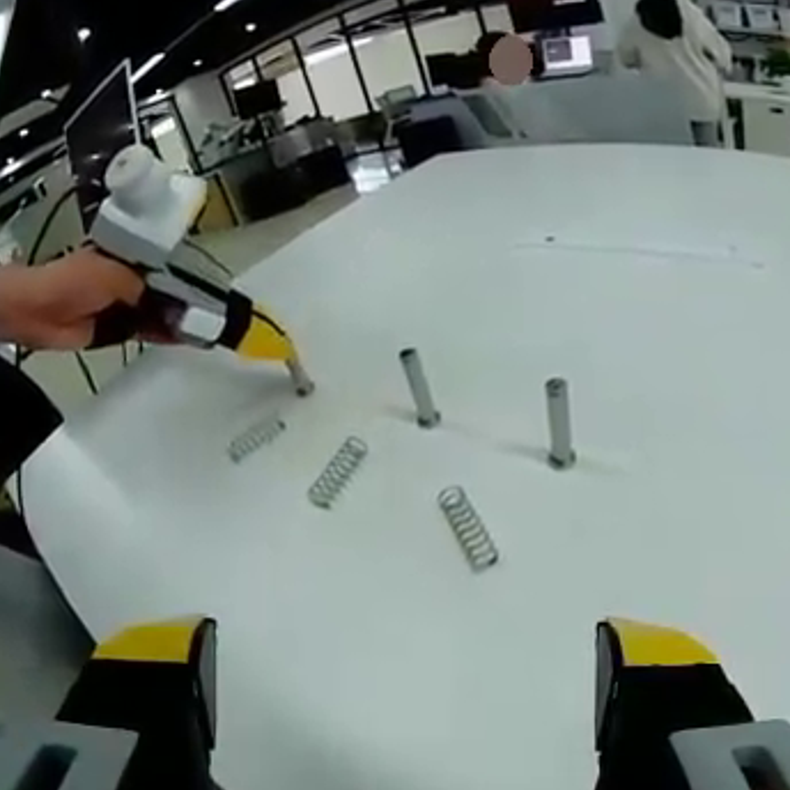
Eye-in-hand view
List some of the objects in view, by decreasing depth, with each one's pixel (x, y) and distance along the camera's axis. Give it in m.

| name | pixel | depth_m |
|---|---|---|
| black computer monitor | [262, 97] | 4.127 |
| black computer monitor | [104, 122] | 0.503 |
| metal spring | [267, 430] | 0.389 |
| metal cylinder rod | [428, 414] | 0.334 |
| metal spring | [345, 462] | 0.333 |
| metal cylinder rod | [561, 455] | 0.274 |
| metal spring | [476, 543] | 0.251 |

